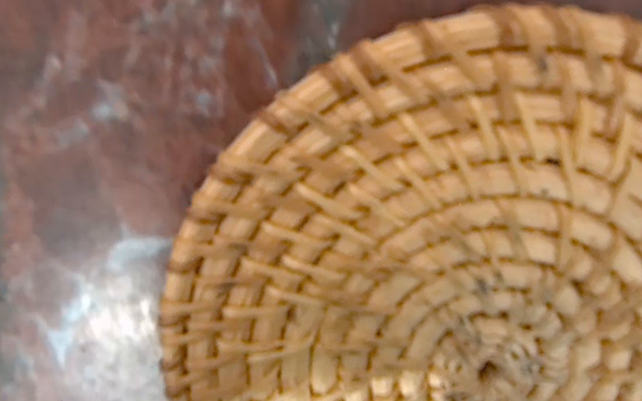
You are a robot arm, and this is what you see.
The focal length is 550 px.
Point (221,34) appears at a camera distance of 7cm.
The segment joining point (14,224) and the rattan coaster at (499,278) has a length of 8cm.
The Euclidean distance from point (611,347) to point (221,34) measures 8cm.
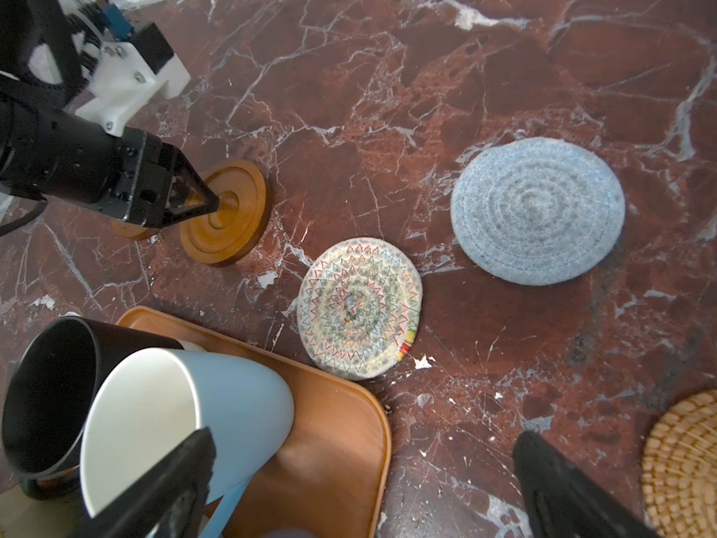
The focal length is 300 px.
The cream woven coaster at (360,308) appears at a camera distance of 24cm.
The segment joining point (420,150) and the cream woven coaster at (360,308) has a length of 14cm.
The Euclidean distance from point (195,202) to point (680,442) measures 38cm.
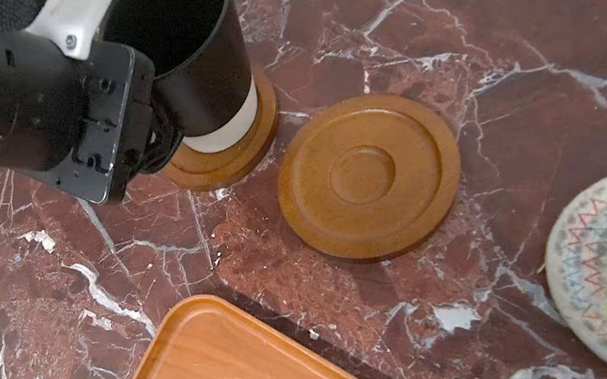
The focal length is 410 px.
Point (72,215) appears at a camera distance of 35cm.
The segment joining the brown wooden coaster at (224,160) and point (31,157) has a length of 17cm.
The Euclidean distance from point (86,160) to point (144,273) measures 16cm.
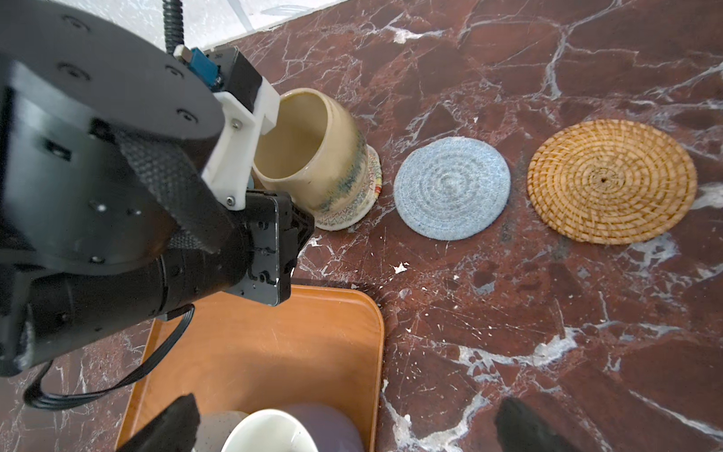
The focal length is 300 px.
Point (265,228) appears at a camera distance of 18cm.
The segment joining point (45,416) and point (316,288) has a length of 47cm.
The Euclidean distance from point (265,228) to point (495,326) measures 20cm.
